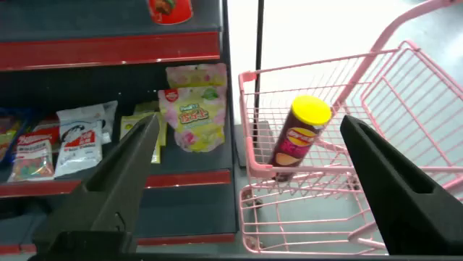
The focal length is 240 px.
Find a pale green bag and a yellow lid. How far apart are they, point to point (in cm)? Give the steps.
Pale green bag: pixel (192, 105), depth ≈ 62.6 cm
Yellow lid: pixel (312, 110), depth ≈ 39.9 cm
Offset in the image plane ≈ 24.0 cm
Depth offset = 62.6 − 39.9 = 22.7 cm
Straight-line distance = √(offset in the image plane² + depth offset²) = √(24.0² + 22.7²) = 33.0 cm
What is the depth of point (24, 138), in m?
0.73
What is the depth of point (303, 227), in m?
1.08
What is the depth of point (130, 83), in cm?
79.1
